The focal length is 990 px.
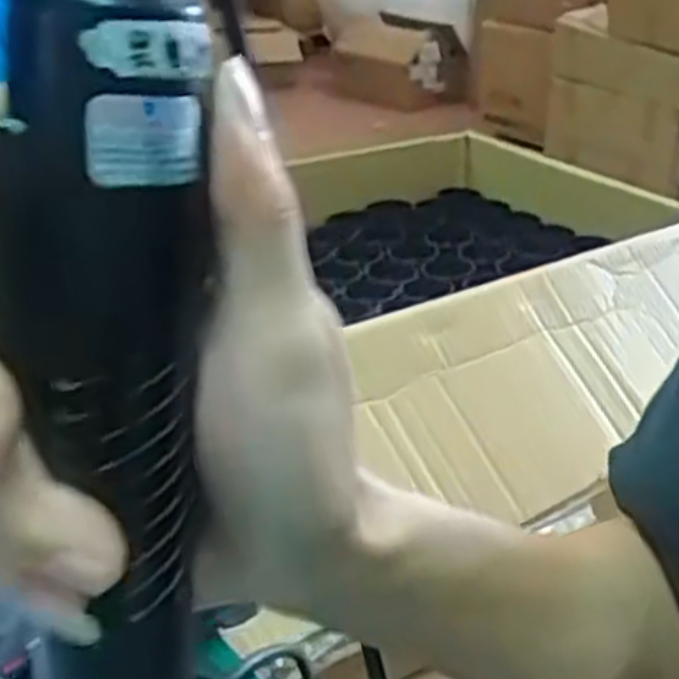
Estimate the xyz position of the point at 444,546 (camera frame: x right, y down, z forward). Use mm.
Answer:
(30, 58, 279)

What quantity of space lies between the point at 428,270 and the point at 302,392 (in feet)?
2.673

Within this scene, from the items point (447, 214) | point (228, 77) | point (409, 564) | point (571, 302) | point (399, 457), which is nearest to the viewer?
point (228, 77)

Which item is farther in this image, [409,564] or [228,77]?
[409,564]

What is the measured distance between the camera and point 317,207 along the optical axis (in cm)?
122.9

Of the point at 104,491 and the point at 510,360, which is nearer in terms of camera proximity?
the point at 104,491

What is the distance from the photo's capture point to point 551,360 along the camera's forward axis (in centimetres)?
76.8

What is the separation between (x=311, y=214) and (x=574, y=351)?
20.13 inches

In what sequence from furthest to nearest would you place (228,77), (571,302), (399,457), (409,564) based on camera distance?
(571,302)
(399,457)
(409,564)
(228,77)

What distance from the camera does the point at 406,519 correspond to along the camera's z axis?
0.271 meters

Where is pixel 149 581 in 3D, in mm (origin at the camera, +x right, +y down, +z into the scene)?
(-41, 54, 229)

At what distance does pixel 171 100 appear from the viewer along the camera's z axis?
194 millimetres

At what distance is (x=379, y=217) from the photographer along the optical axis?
3.661 ft

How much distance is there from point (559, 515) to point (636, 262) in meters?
0.278

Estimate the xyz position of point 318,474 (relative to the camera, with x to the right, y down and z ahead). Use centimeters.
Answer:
(-0.4, 3.1, 23.0)

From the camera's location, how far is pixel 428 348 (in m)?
0.738

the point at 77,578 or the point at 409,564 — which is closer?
the point at 77,578

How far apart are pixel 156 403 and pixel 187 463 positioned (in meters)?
0.019

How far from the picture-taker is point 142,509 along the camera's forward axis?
22.1 centimetres

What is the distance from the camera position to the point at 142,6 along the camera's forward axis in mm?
186

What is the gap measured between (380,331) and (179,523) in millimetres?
505

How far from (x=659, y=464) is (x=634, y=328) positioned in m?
0.484

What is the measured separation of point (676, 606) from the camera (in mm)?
355
